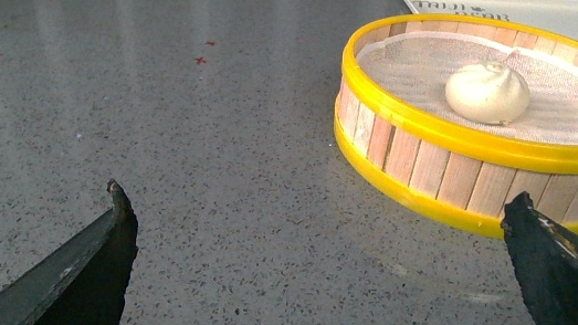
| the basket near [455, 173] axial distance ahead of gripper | 12.6 centimetres. |
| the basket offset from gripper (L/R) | 9.3 centimetres to the right. |
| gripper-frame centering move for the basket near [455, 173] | 9.3 centimetres to the right; 8.0 centimetres down. |
